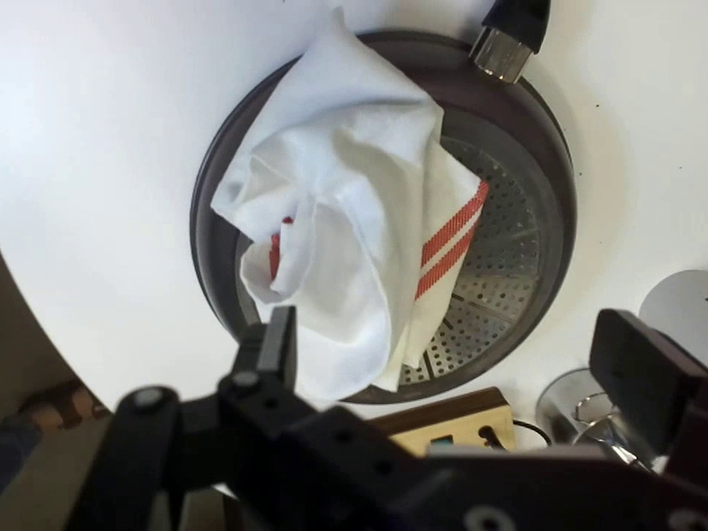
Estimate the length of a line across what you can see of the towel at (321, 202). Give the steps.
Real span: about 16.8 cm
Edge pixels: (238, 148), (453, 288)
Apparent span = sqrt((453 - 238)^2 + (288 - 148)^2) = 257 px
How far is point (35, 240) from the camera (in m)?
0.425
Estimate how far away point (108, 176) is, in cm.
40.9
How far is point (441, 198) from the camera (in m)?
0.339
